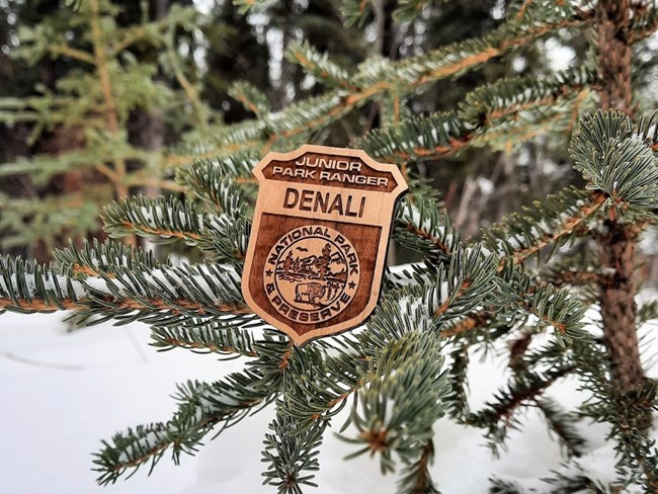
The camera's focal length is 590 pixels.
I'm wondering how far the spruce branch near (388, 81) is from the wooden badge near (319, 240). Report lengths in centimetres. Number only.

13.1

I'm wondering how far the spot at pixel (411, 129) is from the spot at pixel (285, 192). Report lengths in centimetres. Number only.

7.7

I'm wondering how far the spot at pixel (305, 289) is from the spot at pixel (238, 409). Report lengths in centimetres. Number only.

5.5

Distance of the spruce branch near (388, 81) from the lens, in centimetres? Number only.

29.4

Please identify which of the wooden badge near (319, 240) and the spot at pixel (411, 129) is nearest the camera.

wooden badge near (319, 240)

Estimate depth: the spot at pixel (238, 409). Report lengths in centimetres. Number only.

21.3

